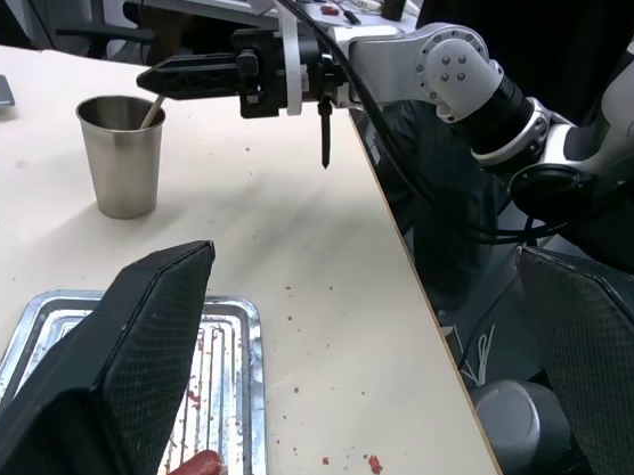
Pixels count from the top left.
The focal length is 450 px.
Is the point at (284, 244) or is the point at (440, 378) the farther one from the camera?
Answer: The point at (284, 244).
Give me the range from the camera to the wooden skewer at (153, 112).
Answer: About 34.0 cm.
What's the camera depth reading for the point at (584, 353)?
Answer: About 7.4 cm.
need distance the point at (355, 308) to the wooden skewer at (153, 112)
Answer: About 21.3 cm.
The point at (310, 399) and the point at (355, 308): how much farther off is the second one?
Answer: About 6.8 cm.
